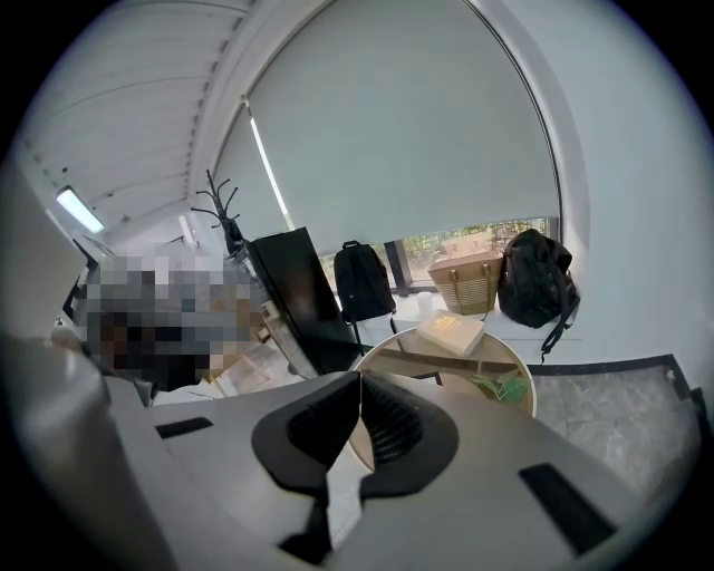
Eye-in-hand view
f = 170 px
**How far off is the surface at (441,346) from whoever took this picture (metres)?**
Depth: 0.596 metres.

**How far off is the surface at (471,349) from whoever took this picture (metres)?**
Depth: 0.529 metres.

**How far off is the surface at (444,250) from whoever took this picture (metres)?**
Depth: 1.209 metres.

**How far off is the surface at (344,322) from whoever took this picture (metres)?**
Depth: 1.337 metres.

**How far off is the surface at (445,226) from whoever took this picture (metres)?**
Depth: 0.819 metres.

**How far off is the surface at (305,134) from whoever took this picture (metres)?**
Depth: 0.961 metres.

